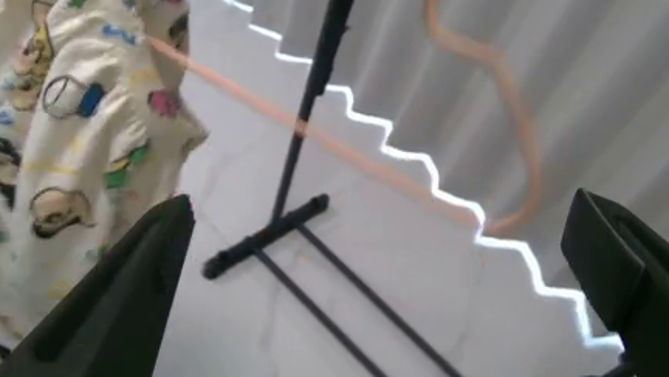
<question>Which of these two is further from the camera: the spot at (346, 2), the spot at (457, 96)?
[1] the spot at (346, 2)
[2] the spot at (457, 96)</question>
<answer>[2] the spot at (457, 96)</answer>
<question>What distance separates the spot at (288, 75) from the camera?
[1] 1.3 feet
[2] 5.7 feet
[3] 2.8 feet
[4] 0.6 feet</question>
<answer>[2] 5.7 feet</answer>
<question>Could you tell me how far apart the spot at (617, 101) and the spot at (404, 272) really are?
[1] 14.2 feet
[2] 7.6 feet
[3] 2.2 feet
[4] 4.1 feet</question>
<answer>[3] 2.2 feet</answer>
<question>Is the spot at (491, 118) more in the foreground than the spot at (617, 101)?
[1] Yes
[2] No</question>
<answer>[2] No</answer>
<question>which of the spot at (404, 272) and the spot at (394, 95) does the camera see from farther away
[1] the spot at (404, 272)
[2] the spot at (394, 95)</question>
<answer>[2] the spot at (394, 95)</answer>
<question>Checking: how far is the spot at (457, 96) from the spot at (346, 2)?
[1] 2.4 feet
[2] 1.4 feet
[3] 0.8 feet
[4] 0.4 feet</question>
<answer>[1] 2.4 feet</answer>
